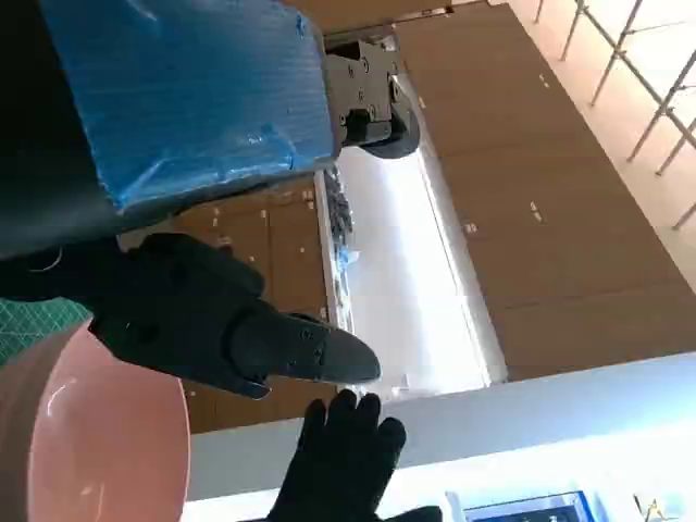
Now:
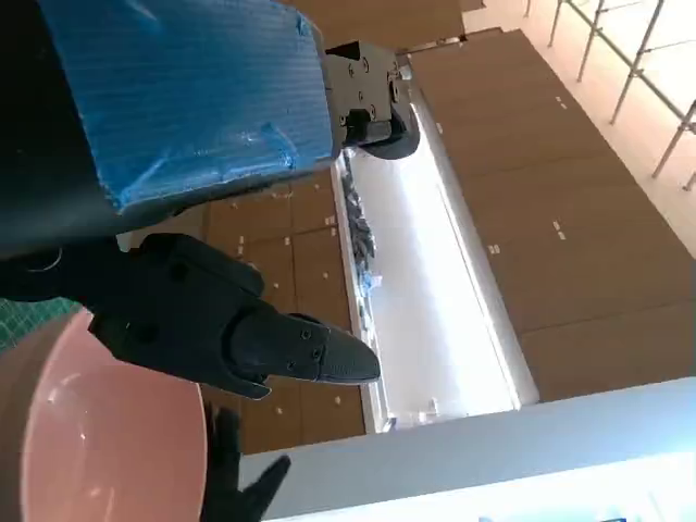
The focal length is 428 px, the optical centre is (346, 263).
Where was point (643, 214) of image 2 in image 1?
[617, 198]
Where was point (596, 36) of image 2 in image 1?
[582, 14]
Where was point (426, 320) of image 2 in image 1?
[402, 296]
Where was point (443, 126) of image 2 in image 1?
[425, 101]
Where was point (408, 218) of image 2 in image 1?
[387, 193]
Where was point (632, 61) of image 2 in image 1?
[616, 42]
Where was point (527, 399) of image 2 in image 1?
[497, 376]
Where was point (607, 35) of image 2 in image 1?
[593, 14]
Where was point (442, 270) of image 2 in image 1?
[419, 247]
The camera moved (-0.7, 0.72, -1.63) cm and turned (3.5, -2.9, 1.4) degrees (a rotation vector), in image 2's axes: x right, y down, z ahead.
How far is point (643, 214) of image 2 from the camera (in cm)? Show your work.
Match in image 1: (617, 198)
Lens distortion: small
Corrected for the turn = (617, 198) rotated by (-3.5, 2.9, -1.4) degrees = (645, 216)
Parallax in x = 645 − 643 = 2 px, too small to triangulate
Depth by eye ≈ 195.5 cm
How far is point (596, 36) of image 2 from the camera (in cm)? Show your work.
Match in image 1: (582, 14)
Lens distortion: small
Corrected for the turn = (582, 14) rotated by (-3.5, 2.9, -1.4) degrees = (597, 35)
Parallax in x = 597 − 596 = 1 px, too small to triangulate
Depth by eye ≈ 334.3 cm
